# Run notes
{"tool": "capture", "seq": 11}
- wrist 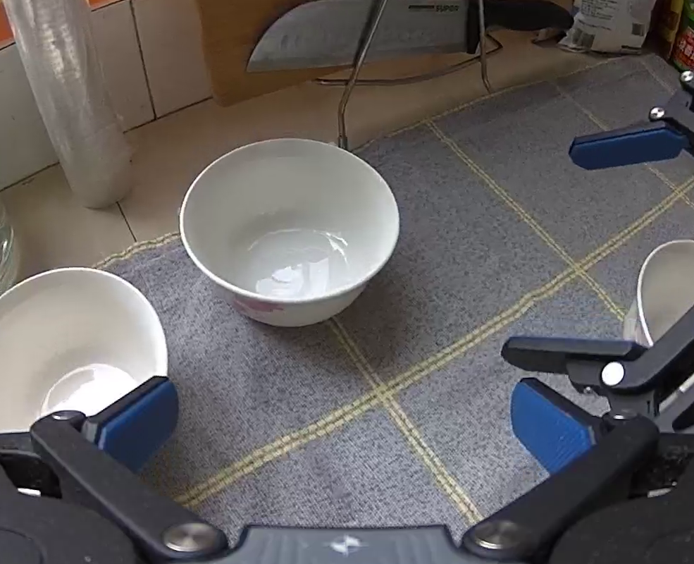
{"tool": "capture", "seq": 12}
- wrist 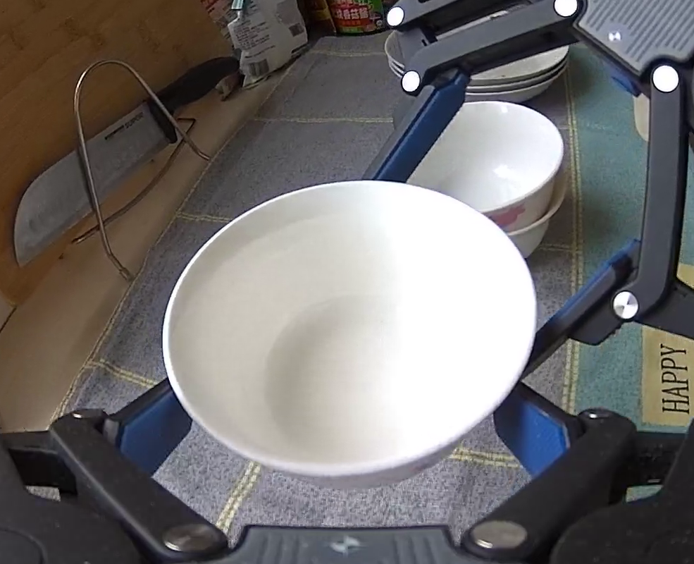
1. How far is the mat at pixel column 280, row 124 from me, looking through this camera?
About 20 inches from the camera.
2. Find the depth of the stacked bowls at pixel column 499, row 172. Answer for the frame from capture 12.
13 inches.
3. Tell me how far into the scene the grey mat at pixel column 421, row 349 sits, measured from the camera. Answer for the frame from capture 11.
The grey mat at pixel column 421, row 349 sits about 11 inches away.
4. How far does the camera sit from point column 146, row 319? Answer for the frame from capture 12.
14 inches or so.
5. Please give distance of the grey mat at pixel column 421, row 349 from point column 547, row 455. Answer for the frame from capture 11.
About 6 inches apart.
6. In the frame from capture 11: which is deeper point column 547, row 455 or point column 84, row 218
Looks like point column 84, row 218.
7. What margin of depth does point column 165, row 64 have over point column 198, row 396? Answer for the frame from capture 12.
That's about 12 inches.
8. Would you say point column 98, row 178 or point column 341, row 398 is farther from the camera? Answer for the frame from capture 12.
Point column 98, row 178 is deeper.
